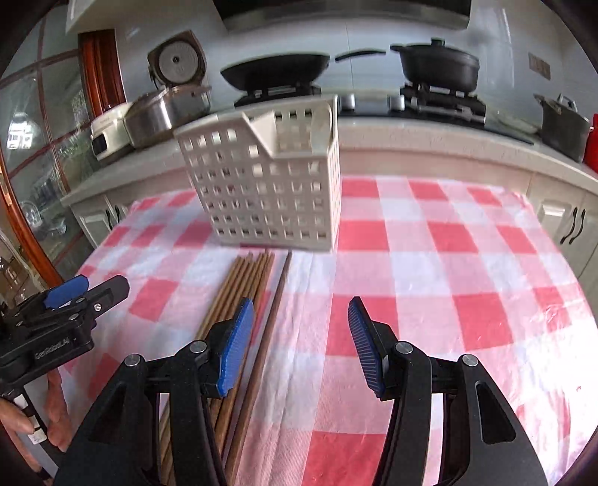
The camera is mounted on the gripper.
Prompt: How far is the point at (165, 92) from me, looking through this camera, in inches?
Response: Around 20.4 inches.

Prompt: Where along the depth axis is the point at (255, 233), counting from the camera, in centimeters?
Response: Around 25.0 centimeters.

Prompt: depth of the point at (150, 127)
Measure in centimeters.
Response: Around 55.7 centimeters.

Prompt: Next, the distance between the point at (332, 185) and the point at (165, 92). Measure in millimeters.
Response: Around 705 millimeters.

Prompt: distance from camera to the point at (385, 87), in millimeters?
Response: Around 698 millimeters.

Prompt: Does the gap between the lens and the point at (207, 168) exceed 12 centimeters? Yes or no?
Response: Yes.

